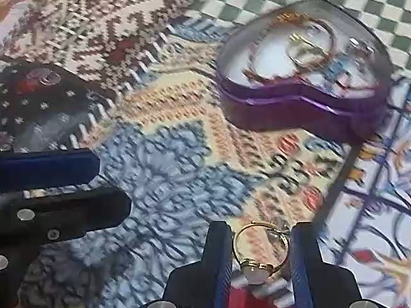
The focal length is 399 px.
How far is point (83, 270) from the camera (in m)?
0.17
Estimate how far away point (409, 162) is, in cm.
20.2
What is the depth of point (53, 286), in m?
0.16
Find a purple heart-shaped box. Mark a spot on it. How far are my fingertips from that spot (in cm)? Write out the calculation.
Where the fingertips would meet: at (257, 247), depth ≈ 12.9 cm
Purple heart-shaped box: at (305, 72), depth ≈ 22.5 cm
Forward = object depth − fingertip depth = 22.5 − 12.9 = 9.6 cm
Right of the fingertips ≈ 2.8 cm
Down from the fingertips ≈ -7.4 cm
Straight-line distance = √(forward² + right² + down²) = √(9.6² + 2.8² + (-7.4)²) = 12.4 cm
